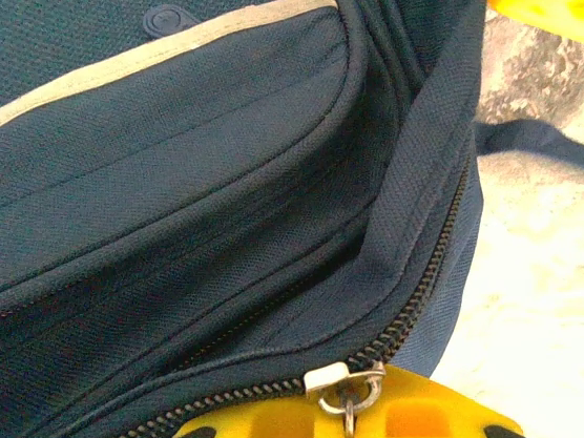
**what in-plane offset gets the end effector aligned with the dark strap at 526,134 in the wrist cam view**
Right: 9.8 centimeters and up: 2.2 centimeters.

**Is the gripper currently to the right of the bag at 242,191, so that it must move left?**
Yep.

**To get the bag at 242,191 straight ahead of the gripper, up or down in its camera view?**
Up.

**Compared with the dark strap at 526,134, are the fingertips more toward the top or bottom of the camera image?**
Bottom.

